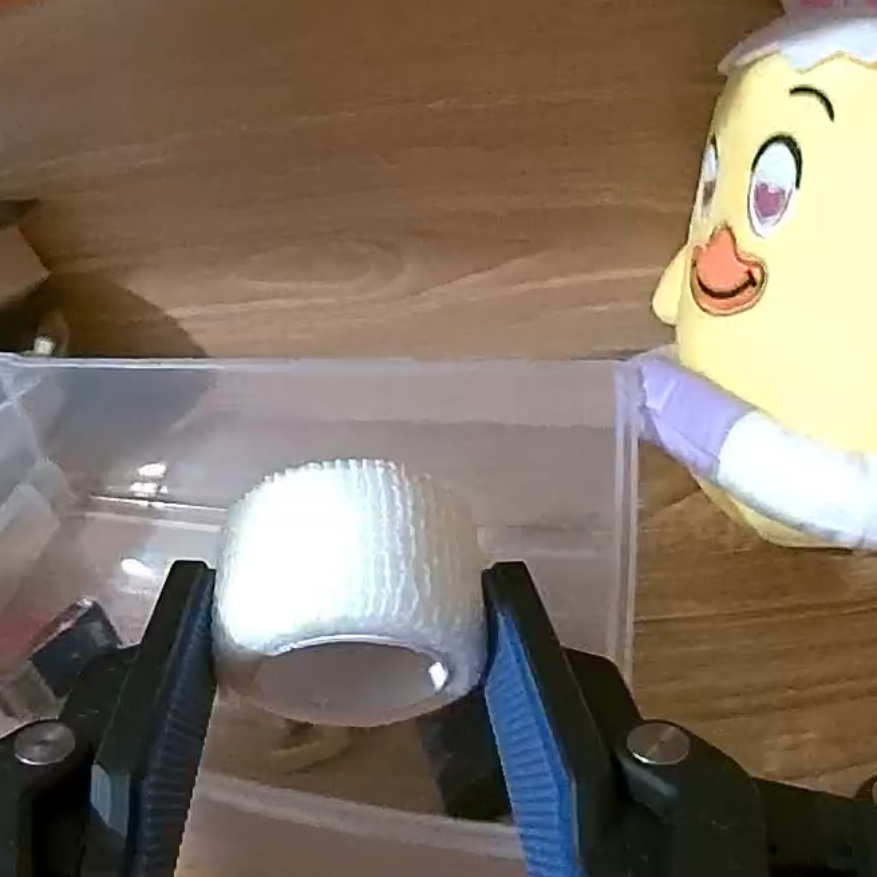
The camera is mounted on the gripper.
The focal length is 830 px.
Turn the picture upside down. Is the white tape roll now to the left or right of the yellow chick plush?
right
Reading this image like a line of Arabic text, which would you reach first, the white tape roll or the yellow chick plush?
the yellow chick plush
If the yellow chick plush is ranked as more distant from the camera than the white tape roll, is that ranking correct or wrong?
correct
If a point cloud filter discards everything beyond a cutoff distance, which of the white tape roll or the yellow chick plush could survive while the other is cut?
the white tape roll
